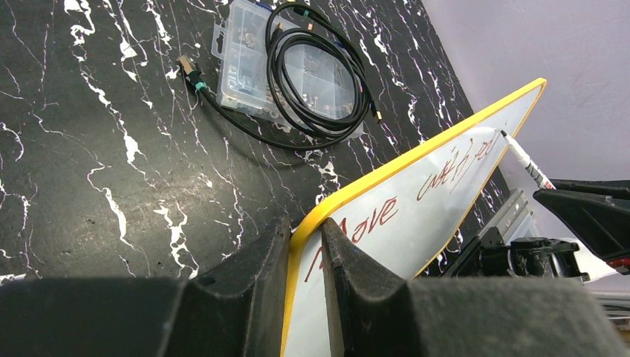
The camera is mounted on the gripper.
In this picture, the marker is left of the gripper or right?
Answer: right
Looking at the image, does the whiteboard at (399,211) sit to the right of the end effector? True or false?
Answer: true
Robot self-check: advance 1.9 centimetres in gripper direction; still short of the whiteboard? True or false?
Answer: true
